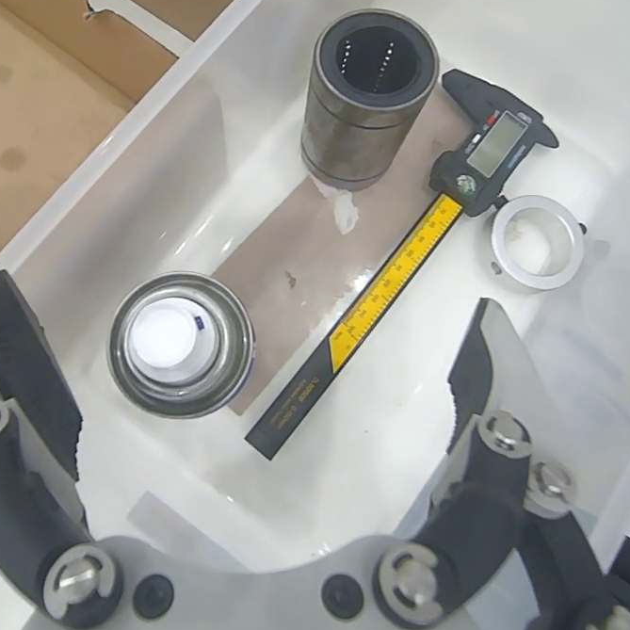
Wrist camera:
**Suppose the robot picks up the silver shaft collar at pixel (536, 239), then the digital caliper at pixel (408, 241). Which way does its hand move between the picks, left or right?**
left

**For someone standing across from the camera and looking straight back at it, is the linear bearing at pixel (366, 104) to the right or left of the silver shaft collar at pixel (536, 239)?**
right

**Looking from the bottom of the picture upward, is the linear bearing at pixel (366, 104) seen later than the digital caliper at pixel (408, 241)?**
yes

